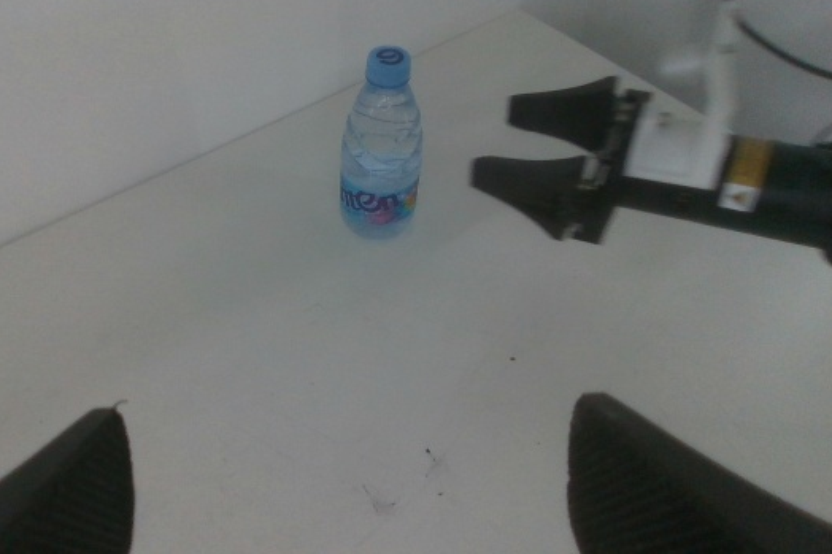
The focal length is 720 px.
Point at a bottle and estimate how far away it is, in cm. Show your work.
Location: (381, 142)
Opposite edges: (342, 138), (421, 138)
Size in the image = 421 - 342 = 79 px
Real size ≈ 6.2 cm
Depth = focal length · real size / size in the image = 720 · 6.2 / 79 = 56.5 cm
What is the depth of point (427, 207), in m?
0.642
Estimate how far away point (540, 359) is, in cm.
53.6
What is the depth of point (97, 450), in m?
0.102
